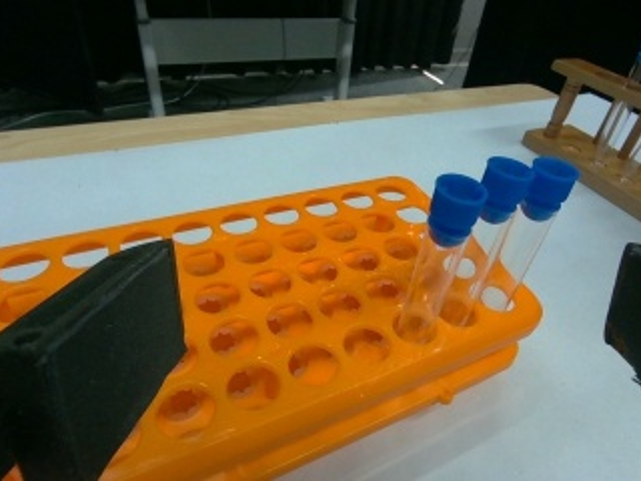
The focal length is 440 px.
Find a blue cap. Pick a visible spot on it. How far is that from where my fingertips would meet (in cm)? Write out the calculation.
Where the fingertips would meet: pixel (389, 270), depth ≈ 11.4 cm
Blue cap: pixel (459, 195), depth ≈ 13.7 cm
Ahead = object depth - fingertip depth = 13.7 - 11.4 = 2.3 cm
Right of the fingertips ≈ 2.4 cm
Down from the fingertips ≈ -2.2 cm
Distance = √(ahead² + right² + down²) = √(2.3² + 2.4² + (-2.2)²) = 4.0 cm
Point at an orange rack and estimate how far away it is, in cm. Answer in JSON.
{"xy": [297, 375], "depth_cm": 16.2}
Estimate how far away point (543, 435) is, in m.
0.200
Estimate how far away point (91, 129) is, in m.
0.408
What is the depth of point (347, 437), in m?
0.171
